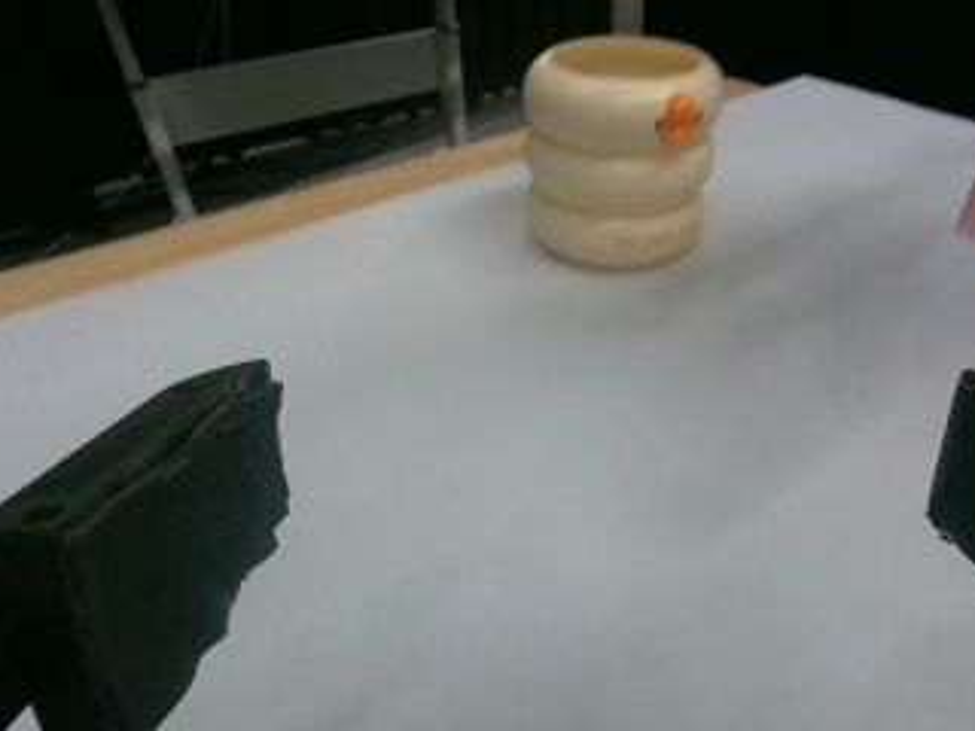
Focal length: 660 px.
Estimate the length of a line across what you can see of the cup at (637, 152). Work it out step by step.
True span ≈ 9.6 cm
Endpoints: (525, 152), (711, 152)
Apparent span = 711 - 525 = 186 px
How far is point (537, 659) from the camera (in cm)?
19.7
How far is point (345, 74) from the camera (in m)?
1.641
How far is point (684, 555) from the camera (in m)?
0.223
